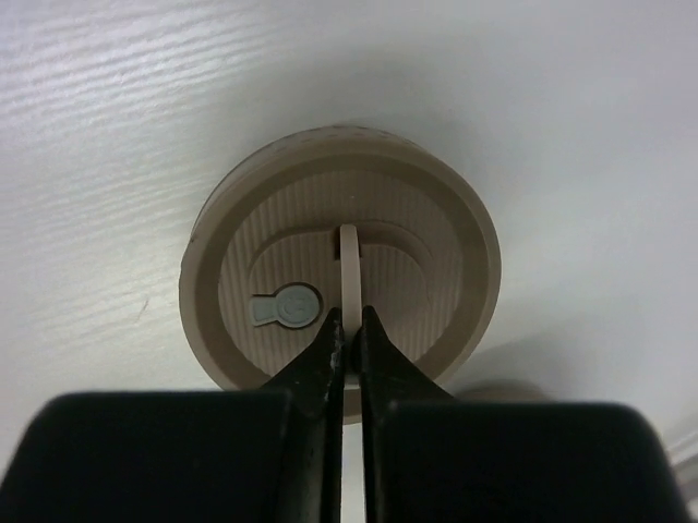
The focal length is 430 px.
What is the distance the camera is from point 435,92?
0.538ft

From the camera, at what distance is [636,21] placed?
17.3 cm

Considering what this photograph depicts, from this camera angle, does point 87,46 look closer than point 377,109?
Yes

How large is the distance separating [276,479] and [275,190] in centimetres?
11.7

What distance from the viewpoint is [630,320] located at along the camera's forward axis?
0.235 metres

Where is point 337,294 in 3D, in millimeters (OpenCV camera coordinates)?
(-6, 11, 154)

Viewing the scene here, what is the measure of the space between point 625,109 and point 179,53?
0.183 metres

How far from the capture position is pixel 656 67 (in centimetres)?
18.3

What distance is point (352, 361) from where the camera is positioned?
0.101 meters

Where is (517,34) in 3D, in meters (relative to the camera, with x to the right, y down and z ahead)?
(0.063, -0.088, 0.163)

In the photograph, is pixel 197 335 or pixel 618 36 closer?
pixel 197 335

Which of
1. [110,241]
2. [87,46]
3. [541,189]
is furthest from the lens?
[541,189]

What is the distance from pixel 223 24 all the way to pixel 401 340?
12.7 cm

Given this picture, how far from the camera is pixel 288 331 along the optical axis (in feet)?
0.520

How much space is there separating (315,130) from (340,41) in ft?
0.105

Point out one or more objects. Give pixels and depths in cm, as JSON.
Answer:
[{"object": "beige lid", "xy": [436, 272], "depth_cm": 15.6}]

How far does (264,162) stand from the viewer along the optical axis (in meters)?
0.137

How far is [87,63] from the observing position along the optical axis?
0.440 ft
